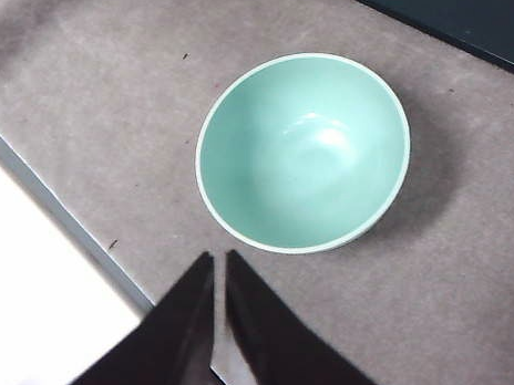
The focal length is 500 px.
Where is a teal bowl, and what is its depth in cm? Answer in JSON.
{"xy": [302, 149], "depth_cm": 32.7}
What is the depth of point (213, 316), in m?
0.109
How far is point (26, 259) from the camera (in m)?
0.385
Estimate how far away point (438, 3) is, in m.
0.337
